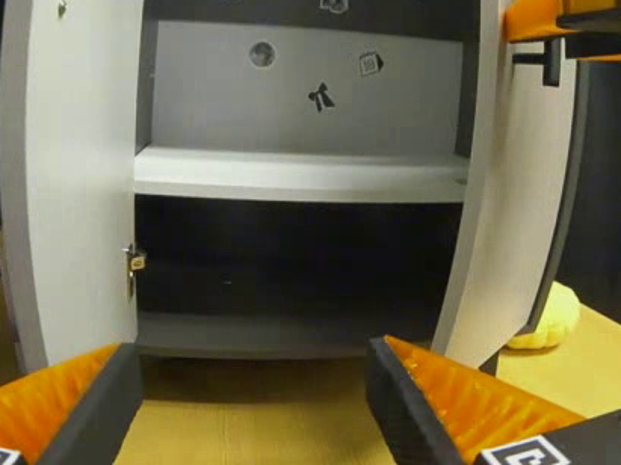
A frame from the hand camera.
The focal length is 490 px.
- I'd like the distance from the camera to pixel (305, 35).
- Pixel (305, 35) sits about 67.5 centimetres away.
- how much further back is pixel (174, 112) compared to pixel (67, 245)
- Around 43.7 centimetres deeper.
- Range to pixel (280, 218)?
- Its depth is about 73.7 centimetres.
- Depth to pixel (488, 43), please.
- Estimated at 27.0 centimetres.
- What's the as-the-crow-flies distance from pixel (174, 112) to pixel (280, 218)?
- I'd say 24.5 centimetres.
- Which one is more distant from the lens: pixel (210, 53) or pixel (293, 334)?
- Pixel (210, 53) is farther.
